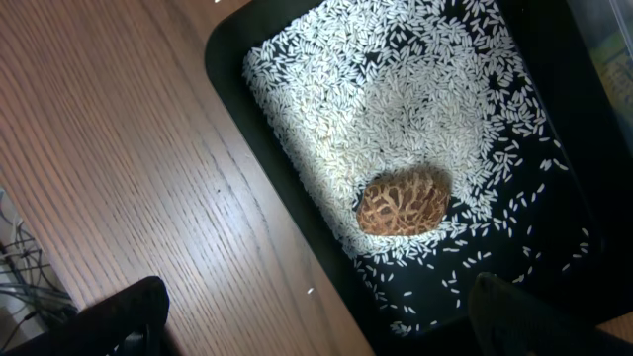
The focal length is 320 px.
State whether the black rectangular tray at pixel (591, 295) appears left or right of the gripper.

right

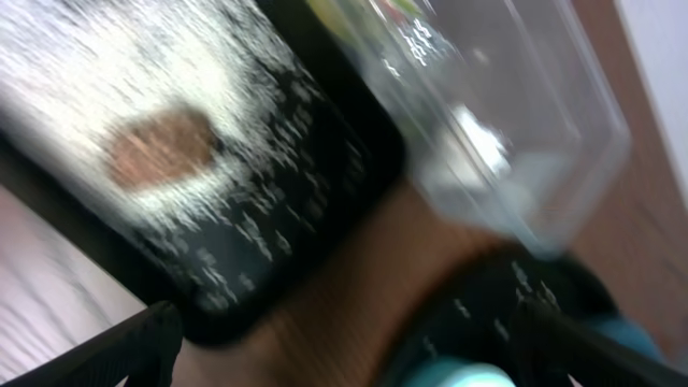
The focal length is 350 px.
State whether the brown round food scrap appears left or right of the gripper.

left

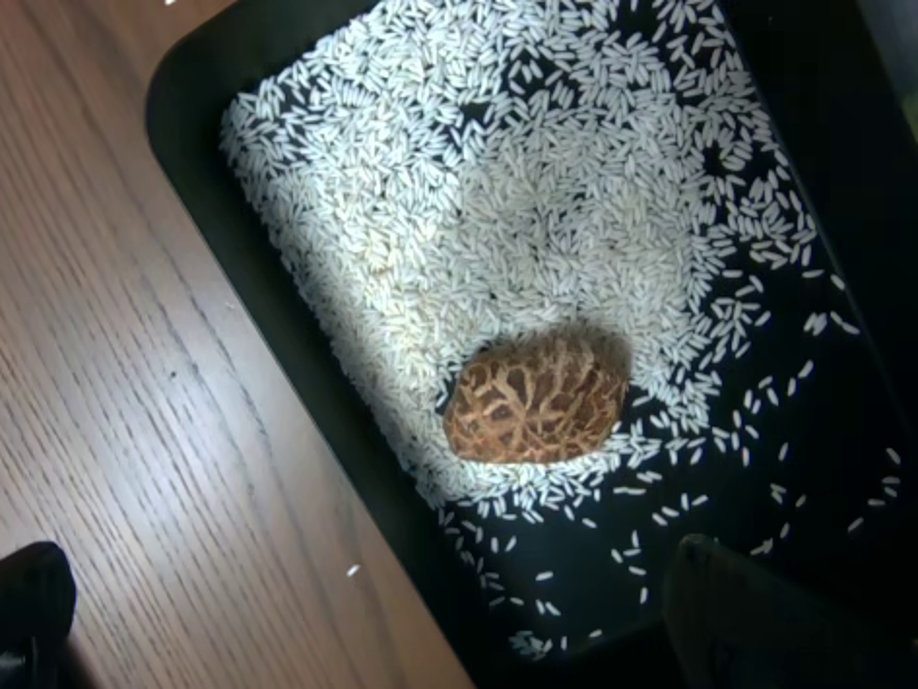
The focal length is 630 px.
State whether the black rectangular tray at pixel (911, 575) appears left or right of the gripper.

right

